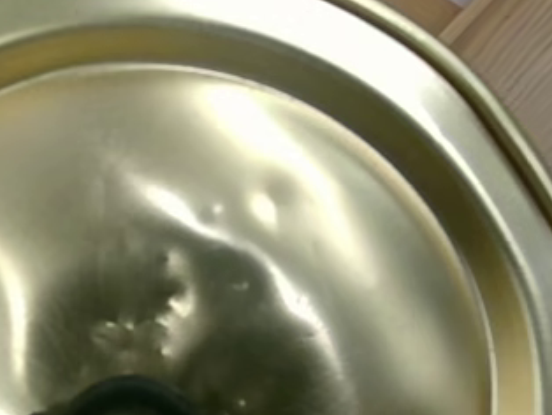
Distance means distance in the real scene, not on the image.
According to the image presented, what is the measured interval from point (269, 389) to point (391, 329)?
2.7 centimetres

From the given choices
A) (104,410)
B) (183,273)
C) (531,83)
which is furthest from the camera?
(531,83)

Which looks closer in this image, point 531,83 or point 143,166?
point 143,166

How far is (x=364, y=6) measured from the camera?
127mm

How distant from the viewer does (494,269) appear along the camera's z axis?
132 mm

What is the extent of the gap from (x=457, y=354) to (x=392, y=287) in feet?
0.06

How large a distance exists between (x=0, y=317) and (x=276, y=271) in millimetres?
57

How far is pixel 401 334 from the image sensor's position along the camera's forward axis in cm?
13.8

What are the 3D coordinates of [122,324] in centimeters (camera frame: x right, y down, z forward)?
(-3.1, 2.4, 13.5)

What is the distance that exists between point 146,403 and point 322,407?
0.124 ft

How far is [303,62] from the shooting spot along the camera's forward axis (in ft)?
0.42

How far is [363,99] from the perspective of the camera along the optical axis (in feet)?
0.43

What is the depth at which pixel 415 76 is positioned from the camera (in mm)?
128

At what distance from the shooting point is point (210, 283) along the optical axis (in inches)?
5.37

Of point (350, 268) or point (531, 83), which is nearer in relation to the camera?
point (350, 268)

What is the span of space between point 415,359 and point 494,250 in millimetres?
27

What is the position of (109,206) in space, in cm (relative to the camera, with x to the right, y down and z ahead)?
(-3.3, 0.0, 13.4)

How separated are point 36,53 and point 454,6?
1.028 ft

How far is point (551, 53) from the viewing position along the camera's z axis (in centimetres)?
37.1

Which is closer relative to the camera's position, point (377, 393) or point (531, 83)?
point (377, 393)

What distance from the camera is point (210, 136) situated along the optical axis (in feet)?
0.44

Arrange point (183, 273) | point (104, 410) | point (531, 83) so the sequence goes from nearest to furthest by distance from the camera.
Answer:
point (104, 410) < point (183, 273) < point (531, 83)

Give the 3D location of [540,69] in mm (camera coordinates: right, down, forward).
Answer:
(133, -69, 369)
